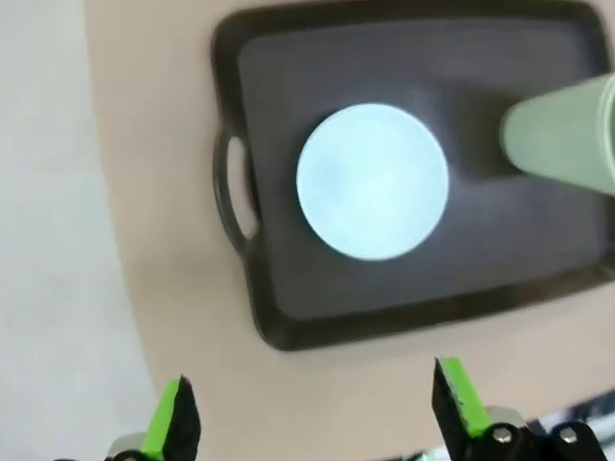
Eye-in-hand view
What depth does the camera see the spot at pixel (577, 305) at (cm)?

It's 47.5 cm away.

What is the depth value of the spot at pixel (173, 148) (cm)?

It's roughly 35.9 cm from the lens.

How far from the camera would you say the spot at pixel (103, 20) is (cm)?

About 32.8 cm from the camera.

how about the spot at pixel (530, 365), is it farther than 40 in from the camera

No.

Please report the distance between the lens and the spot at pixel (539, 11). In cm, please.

Looks like 38.5 cm.

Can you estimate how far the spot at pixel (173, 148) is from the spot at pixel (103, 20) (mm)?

Just about 134 mm.

